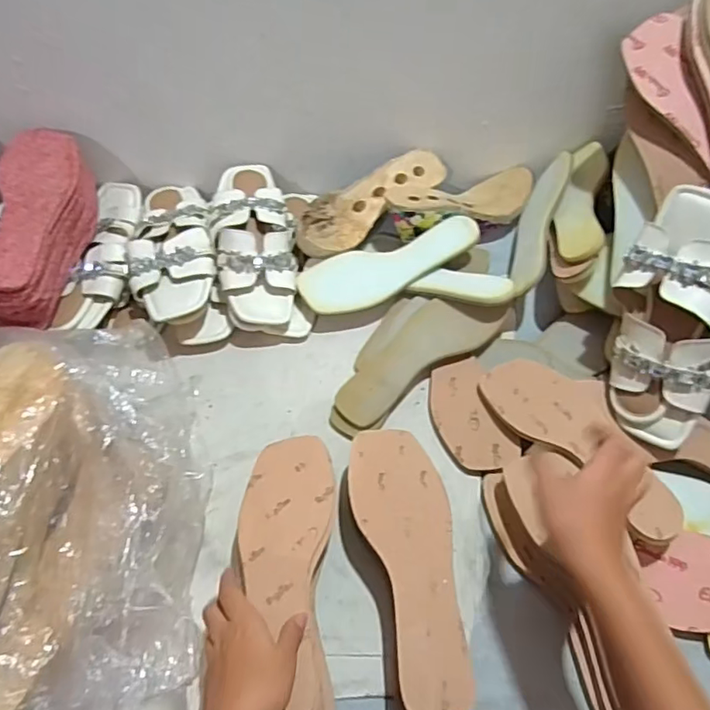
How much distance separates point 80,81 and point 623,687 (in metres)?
0.85

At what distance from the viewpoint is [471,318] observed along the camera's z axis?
2.208 ft

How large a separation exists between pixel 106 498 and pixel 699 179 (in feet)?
2.09

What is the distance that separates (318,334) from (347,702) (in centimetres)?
40.0

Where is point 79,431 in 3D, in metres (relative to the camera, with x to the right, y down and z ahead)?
(-0.250, 0.069, 0.523)

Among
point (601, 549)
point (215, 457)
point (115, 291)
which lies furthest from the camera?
point (115, 291)

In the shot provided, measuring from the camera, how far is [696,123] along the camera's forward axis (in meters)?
0.56

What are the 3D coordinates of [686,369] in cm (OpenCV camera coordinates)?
(31.5, 1.4, 53.1)

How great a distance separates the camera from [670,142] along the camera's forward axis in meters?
0.58

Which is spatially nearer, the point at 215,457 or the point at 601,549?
the point at 601,549

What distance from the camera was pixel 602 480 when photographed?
425mm

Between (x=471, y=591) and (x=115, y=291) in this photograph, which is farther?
(x=115, y=291)

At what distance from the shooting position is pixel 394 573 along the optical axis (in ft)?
1.63

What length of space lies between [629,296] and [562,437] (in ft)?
0.53

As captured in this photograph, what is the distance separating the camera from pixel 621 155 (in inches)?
25.26

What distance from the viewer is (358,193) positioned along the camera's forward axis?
76.9 centimetres

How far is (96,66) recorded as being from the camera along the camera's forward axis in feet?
2.37

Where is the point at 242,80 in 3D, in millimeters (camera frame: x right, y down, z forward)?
(-152, -373, 775)

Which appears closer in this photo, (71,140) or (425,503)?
(425,503)

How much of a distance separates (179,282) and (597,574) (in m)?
0.55

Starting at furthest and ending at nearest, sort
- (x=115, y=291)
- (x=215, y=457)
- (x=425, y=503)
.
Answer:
(x=115, y=291), (x=215, y=457), (x=425, y=503)

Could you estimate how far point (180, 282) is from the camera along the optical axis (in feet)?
2.30

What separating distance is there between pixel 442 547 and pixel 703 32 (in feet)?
1.85
